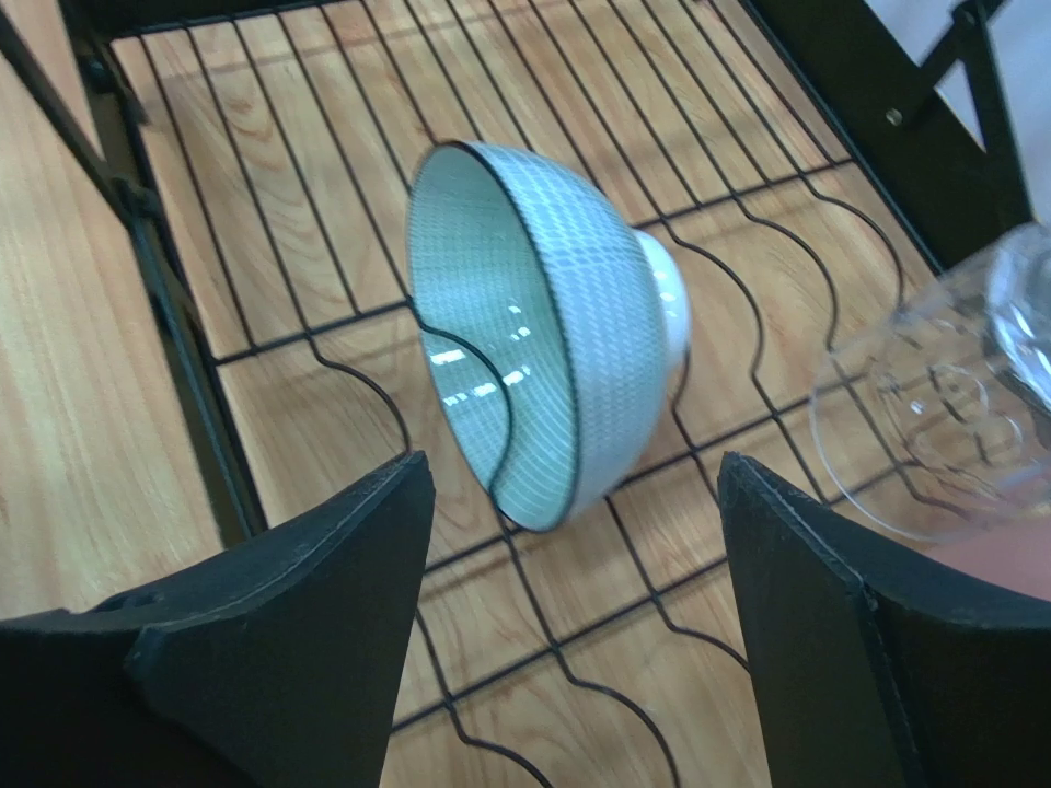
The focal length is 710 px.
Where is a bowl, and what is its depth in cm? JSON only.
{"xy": [527, 343], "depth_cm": 22.8}
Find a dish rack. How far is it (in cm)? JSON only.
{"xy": [867, 132], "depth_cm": 30.8}
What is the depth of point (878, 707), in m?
0.072
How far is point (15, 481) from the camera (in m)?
0.227
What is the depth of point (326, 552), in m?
0.093
